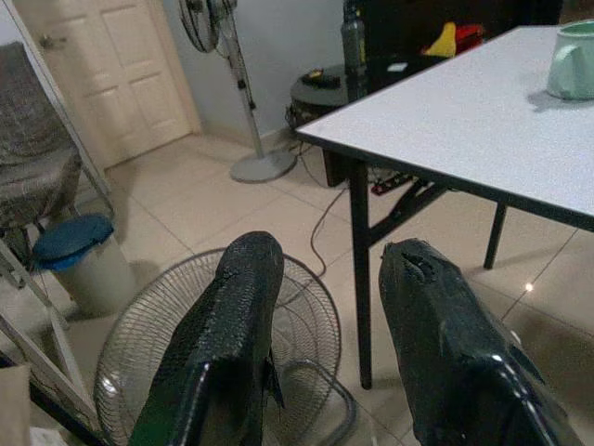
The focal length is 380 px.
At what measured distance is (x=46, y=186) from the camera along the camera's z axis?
1.26 m

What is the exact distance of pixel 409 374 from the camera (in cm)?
7.5

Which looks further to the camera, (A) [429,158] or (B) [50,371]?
(B) [50,371]

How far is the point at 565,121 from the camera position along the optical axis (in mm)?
452

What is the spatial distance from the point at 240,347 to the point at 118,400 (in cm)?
62.1

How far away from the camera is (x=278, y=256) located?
0.349ft

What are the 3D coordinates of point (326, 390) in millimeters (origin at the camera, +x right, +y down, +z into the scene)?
(55, 379, 860)

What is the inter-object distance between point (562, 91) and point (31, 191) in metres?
1.45

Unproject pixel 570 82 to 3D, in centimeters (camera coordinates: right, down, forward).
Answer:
(33.7, -17.8, 47.5)

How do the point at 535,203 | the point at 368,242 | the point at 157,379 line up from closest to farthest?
1. the point at 157,379
2. the point at 535,203
3. the point at 368,242

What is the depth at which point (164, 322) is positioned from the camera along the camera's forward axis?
62.1 cm

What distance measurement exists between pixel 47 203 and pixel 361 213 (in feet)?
3.79

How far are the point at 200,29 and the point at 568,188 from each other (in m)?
1.51

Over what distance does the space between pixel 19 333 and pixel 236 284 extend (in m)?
0.92

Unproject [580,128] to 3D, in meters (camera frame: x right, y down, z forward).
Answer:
(0.319, -0.109, 0.432)

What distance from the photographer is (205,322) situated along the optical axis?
62 mm

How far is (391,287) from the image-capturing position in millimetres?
88

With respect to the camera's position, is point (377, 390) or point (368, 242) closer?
point (368, 242)

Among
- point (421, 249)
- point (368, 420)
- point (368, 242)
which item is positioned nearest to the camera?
point (421, 249)

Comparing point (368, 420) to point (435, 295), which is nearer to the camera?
point (435, 295)

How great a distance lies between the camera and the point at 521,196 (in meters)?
0.35

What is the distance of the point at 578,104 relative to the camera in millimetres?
481

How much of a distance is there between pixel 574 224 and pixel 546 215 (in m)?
0.02
